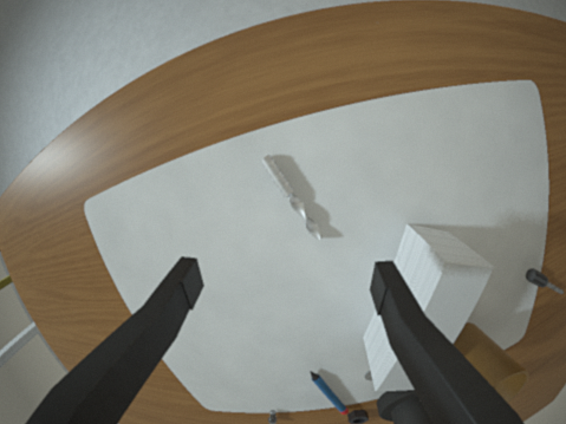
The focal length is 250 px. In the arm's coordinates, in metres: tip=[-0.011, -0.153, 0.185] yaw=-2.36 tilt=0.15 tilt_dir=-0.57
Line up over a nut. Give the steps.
Nut: pixel (357, 415)
Spot straight below the gripper: (298, 211)
Gap right in the picture: about 0.077 m
Gap up in the picture: about -0.288 m
Picture right, in the arm's axes = (cos(yaw), sin(yaw)) = (cos(-2.36), sin(-2.36)) = (-0.710, -0.704)
Picture up, in the arm's axes = (-sin(yaw), cos(yaw)) = (0.704, -0.710)
Move = gap right * picture right + gap up * picture up = 0.077 * (-0.710, -0.704) + (-0.288) * (0.704, -0.710) = (-0.257, 0.150) m
New position = tip + move = (-0.011, -0.153) + (-0.257, 0.150) = (-0.268, -0.003) m
Length of the move = sqrt((-0.257)^2 + 0.150^2) = 0.298 m
Lined up before moving (within 0.02 m)? 0.298 >= 0.02, so no
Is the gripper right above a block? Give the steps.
Block: pixel (436, 288)
Spot straight below the gripper: (298, 211)
Gap right in the picture: about 0.084 m
Gap up in the picture: about -0.029 m
Picture right, in the arm's axes = (cos(yaw), sin(yaw)) = (cos(-2.36), sin(-2.36)) = (-0.710, -0.704)
Picture up, in the arm's axes = (-sin(yaw), cos(yaw)) = (0.704, -0.710)
Move = gap right * picture right + gap up * picture up = 0.084 * (-0.710, -0.704) + (-0.029) * (0.704, -0.710) = (-0.080, -0.039) m
New position = tip + move = (-0.011, -0.153) + (-0.080, -0.039) = (-0.091, -0.192) m
Length of the move = sqrt((-0.080)^2 + (-0.039)^2) = 0.089 m
Lined up (within 0.02 m)? 0.089 >= 0.02, so no
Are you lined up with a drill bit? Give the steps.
Drill bit: pixel (290, 191)
Spot straight below the gripper: (298, 211)
Gap right in the picture: about -0.005 m
Gap up in the picture: about 0.015 m
Picture right, in the arm's axes = (cos(yaw), sin(yaw)) = (cos(-2.36), sin(-2.36)) = (-0.710, -0.704)
Picture up, in the arm's axes = (-sin(yaw), cos(yaw)) = (0.704, -0.710)
Move = gap right * picture right + gap up * picture up = -0.005 * (-0.710, -0.704) + 0.015 * (0.704, -0.710) = (0.014, -0.007) m
New position = tip + move = (-0.011, -0.153) + (0.014, -0.007) = (0.003, -0.160) m
Length of the move = sqrt(0.014^2 + (-0.007)^2) = 0.016 m
Lined up (within 0.02 m)? 0.016 < 0.02, so yes
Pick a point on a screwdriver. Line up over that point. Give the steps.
Screwdriver: pixel (540, 280)
Spot straight below the gripper: (298, 211)
Gap right in the picture: about 0.275 m
Gap up in the picture: about -0.080 m
Picture right, in the arm's axes = (cos(yaw), sin(yaw)) = (cos(-2.36), sin(-2.36)) = (-0.710, -0.704)
Picture up, in the arm's axes = (-sin(yaw), cos(yaw)) = (0.704, -0.710)
Move = gap right * picture right + gap up * picture up = 0.275 * (-0.710, -0.704) + (-0.080) * (0.704, -0.710) = (-0.252, -0.137) m
New position = tip + move = (-0.011, -0.153) + (-0.252, -0.137) = (-0.263, -0.290) m
Length of the move = sqrt((-0.252)^2 + (-0.137)^2) = 0.287 m
Lined up before moving (within 0.02 m)? 0.287 >= 0.02, so no
